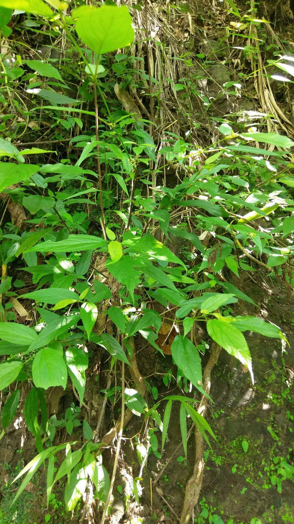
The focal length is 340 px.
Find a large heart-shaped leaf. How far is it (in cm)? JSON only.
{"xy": [104, 27], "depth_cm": 39.8}
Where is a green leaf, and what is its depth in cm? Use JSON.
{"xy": [71, 244], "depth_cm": 52.9}
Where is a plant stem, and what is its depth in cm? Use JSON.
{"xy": [98, 153], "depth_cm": 63.0}
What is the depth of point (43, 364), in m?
0.557
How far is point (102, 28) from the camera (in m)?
0.399
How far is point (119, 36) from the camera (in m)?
0.409
